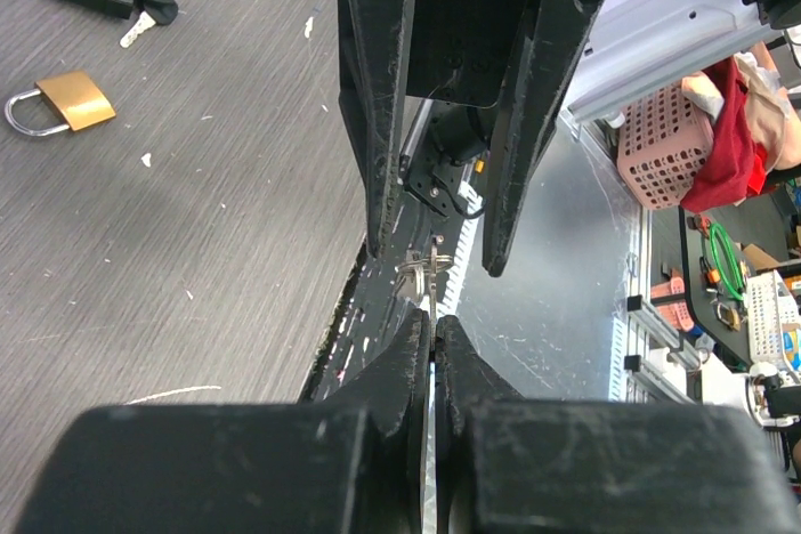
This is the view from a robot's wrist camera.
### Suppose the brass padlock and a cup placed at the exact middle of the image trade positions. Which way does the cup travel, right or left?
left

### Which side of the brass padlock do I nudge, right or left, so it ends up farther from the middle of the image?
right

